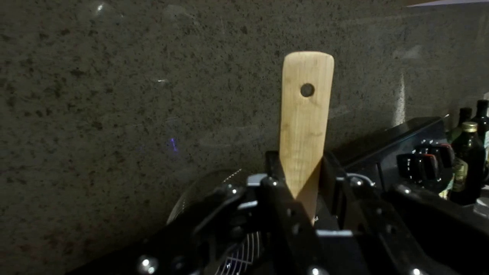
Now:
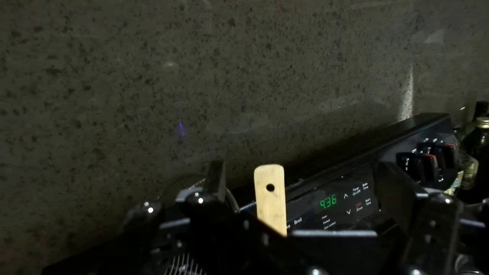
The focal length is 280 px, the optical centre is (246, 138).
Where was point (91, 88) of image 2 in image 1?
[113, 90]
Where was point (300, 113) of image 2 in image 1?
hidden
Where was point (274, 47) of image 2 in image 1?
[282, 54]
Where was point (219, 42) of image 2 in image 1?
[233, 48]
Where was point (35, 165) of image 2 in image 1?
[56, 168]
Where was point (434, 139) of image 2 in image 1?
[431, 141]
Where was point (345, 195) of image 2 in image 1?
hidden
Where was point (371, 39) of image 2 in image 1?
[366, 48]
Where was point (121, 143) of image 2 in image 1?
[140, 146]
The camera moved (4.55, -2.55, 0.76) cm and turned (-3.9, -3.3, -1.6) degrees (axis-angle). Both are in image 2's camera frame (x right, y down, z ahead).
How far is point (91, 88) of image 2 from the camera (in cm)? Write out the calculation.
In image 1: (113, 90)
Lens distortion: small
Without the rotation = (113, 90) rotated by (3.9, 3.3, 1.6) degrees = (132, 68)
Shift in x = 132 - 91 = 41 px
Pixels from centre = 132 - 246 = -114 px
Depth = (focal length * move right - pixels from centre * move ahead) / shift = (280 * 4.55 - (-114) * 0.76) / 41 = (1274 - (-86.64)) / 41 = 1360.64 / 41 = 33.2 cm
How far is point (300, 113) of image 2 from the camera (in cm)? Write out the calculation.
In image 1: hidden, so can't triangulate
Estimated depth ~ 51.0 cm
